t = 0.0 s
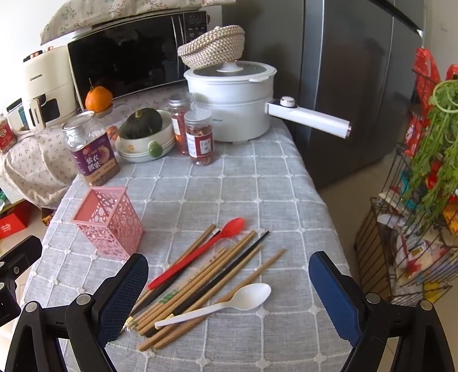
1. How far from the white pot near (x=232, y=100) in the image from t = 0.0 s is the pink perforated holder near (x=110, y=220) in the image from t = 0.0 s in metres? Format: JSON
{"value_m": 0.36}
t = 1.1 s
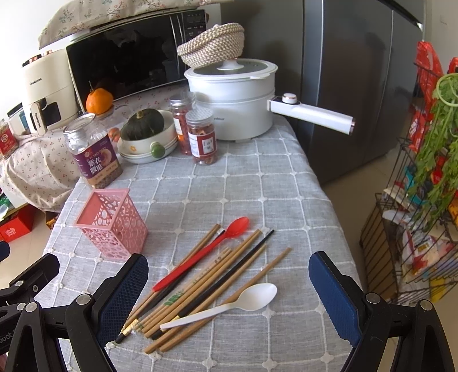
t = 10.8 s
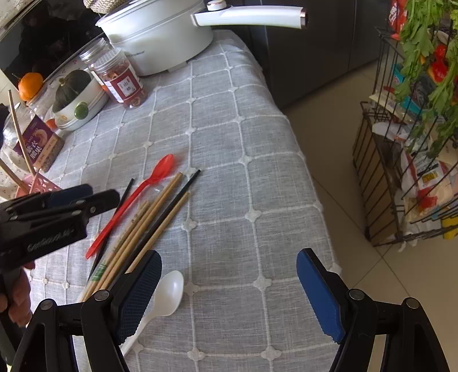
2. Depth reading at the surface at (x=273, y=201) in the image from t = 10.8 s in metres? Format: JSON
{"value_m": 0.22}
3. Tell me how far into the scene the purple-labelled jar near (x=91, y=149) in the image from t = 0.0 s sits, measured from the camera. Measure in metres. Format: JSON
{"value_m": 0.39}
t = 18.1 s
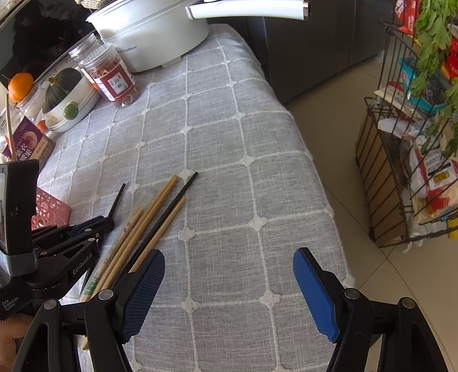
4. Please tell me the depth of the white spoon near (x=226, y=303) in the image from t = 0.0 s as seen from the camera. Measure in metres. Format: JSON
{"value_m": 0.25}
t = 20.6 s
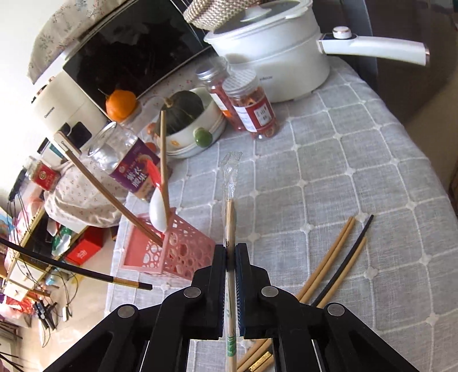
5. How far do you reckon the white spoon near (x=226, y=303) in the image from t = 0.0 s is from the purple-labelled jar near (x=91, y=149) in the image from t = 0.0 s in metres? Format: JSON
{"value_m": 0.41}
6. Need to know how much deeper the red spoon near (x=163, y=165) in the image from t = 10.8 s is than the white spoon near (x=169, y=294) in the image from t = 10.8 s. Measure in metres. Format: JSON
{"value_m": 0.07}
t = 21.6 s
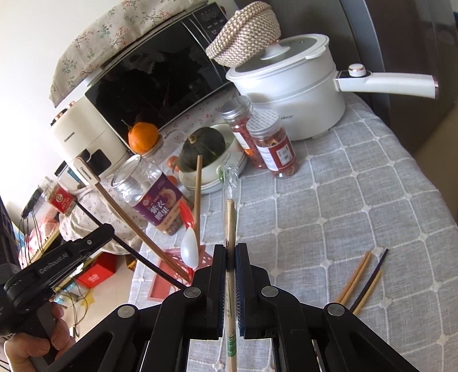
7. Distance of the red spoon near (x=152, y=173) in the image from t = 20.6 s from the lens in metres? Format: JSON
{"value_m": 0.21}
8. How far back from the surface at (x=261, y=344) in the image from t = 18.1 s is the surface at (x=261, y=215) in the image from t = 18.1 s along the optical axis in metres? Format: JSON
{"value_m": 0.05}
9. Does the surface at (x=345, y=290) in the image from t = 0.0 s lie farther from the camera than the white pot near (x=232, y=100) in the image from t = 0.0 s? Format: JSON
{"value": false}
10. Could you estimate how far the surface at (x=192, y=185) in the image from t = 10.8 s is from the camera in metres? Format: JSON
{"value_m": 0.26}
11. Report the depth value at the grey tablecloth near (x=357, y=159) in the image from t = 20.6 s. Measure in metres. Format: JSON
{"value_m": 0.26}
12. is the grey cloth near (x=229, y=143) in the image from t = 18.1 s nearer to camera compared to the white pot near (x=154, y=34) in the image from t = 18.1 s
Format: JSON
{"value": true}
